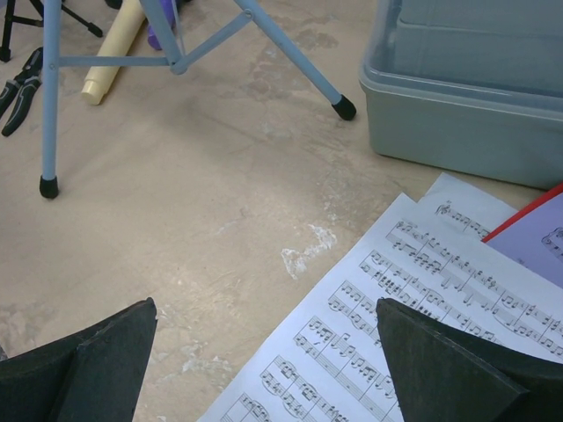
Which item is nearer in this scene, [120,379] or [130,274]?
[120,379]

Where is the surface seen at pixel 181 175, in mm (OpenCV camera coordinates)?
(-115, -41, 437)

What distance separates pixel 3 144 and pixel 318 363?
1.652 ft

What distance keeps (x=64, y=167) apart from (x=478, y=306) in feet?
1.581

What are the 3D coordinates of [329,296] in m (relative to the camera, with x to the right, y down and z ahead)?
(0.042, 0.076, 0.339)

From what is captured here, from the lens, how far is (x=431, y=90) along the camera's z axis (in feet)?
0.981

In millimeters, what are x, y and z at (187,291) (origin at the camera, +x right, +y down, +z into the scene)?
(-91, 78, 366)

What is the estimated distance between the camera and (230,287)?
0.362 m

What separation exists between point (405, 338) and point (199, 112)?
1.395 ft

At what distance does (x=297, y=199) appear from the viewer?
0.399 meters

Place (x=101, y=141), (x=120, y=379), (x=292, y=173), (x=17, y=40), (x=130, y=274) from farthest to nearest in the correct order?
(x=17, y=40)
(x=101, y=141)
(x=292, y=173)
(x=130, y=274)
(x=120, y=379)

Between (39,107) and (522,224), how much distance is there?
614mm

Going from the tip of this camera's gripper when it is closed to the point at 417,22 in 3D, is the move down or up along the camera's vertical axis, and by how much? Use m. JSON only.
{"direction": "up", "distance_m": 0.169}

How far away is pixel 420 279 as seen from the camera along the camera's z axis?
1.109 feet

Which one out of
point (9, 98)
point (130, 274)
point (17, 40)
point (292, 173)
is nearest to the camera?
point (130, 274)

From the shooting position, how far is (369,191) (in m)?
0.392

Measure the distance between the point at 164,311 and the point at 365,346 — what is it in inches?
7.37

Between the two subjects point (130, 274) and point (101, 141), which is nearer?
point (130, 274)

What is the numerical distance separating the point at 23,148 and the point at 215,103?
0.873 ft

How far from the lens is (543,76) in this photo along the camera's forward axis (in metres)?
0.263

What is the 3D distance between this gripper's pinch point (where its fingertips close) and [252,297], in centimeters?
21.4

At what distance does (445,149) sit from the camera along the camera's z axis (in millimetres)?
356

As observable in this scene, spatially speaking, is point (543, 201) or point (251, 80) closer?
point (543, 201)

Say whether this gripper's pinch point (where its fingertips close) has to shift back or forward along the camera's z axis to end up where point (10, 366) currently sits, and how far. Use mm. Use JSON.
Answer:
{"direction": "back", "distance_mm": 69}

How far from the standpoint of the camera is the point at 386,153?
0.397 metres

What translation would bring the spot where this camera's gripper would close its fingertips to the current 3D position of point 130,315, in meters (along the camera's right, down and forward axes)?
(-0.041, -0.005, -0.028)

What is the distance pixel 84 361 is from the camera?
0.283 ft
